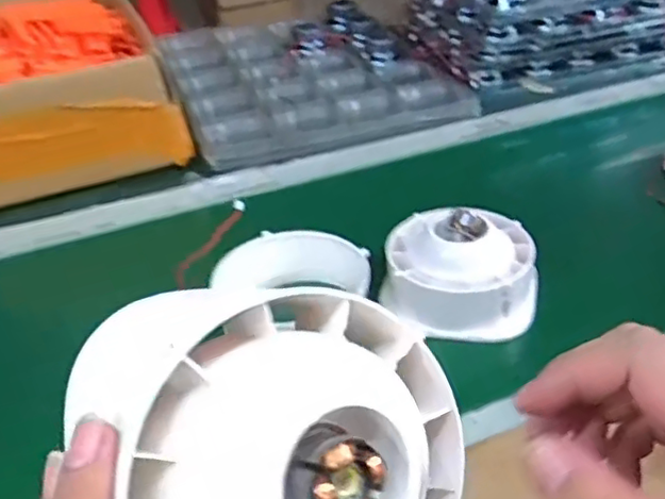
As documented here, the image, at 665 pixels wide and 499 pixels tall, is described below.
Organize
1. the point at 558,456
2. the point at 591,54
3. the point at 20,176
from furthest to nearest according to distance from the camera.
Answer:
the point at 591,54 > the point at 20,176 > the point at 558,456

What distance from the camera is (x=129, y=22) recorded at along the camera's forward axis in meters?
0.910

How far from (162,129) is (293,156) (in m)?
0.148

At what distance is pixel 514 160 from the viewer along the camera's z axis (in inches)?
50.86

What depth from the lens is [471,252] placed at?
583mm

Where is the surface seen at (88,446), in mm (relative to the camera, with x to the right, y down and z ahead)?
(-69, 57, 200)

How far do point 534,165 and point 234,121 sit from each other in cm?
63.6

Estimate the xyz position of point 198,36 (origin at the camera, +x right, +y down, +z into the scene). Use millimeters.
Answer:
(-209, -341, 1169)

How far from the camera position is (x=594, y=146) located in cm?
114.7

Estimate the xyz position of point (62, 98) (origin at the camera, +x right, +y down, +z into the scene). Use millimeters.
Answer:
(-276, -154, 770)

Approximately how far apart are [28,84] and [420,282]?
46.2 centimetres

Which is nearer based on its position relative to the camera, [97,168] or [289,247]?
[289,247]

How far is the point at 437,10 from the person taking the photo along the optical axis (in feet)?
3.552

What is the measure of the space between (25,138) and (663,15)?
0.899 metres

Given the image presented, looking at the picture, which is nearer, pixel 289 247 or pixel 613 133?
pixel 289 247

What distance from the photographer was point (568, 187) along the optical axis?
1.240 metres

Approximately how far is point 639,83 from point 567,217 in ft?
1.216

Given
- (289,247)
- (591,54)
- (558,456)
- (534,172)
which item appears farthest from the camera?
(534,172)

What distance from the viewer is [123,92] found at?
2.583 feet

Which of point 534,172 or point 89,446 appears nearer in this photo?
point 89,446

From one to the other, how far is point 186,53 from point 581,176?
702mm

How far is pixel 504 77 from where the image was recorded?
984 mm

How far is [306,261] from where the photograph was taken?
2.035ft
